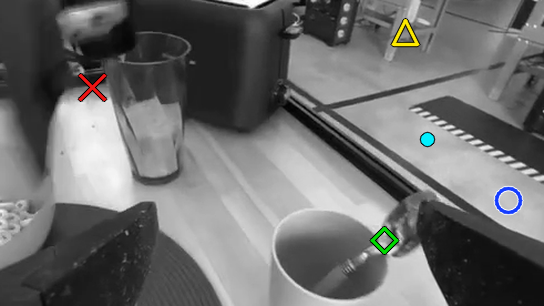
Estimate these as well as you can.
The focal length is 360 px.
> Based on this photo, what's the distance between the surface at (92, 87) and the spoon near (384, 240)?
around 2 ft
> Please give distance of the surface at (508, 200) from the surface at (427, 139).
around 2 ft
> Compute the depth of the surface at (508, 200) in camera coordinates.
around 6 ft
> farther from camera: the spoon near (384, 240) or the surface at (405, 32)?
the surface at (405, 32)
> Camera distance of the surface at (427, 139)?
around 7 ft
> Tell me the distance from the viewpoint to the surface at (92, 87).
around 2 ft
